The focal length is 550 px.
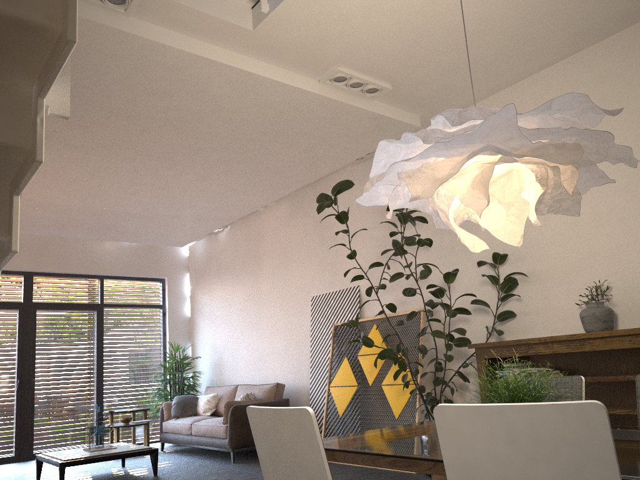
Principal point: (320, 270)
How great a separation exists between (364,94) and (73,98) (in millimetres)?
2539

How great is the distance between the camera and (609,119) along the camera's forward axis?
4490 millimetres

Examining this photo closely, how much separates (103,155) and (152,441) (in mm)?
5641

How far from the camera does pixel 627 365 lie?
167 inches

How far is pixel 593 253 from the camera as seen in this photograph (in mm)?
4523

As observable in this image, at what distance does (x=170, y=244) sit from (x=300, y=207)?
124 inches

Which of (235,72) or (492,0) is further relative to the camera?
(235,72)

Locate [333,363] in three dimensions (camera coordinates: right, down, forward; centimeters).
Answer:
(16, 114, 676)

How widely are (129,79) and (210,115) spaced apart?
0.87 meters

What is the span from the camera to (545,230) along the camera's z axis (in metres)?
4.87

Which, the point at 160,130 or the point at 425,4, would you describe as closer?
the point at 425,4

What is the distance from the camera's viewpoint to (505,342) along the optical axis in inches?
181

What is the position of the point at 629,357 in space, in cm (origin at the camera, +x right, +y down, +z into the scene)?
(236, 67, 422)

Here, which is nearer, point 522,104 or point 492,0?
point 492,0

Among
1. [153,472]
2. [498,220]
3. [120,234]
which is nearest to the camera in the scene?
[498,220]

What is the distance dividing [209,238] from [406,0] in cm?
668

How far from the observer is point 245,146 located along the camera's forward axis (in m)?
5.87

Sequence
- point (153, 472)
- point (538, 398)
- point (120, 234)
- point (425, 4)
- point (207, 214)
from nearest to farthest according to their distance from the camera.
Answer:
point (538, 398)
point (425, 4)
point (153, 472)
point (207, 214)
point (120, 234)

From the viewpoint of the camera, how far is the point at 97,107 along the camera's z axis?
4.83 meters

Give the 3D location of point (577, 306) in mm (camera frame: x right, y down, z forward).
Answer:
(2140, 300, 4604)

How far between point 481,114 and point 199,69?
3.09m

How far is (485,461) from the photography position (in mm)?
1424

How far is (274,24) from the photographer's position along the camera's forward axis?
4.05 metres
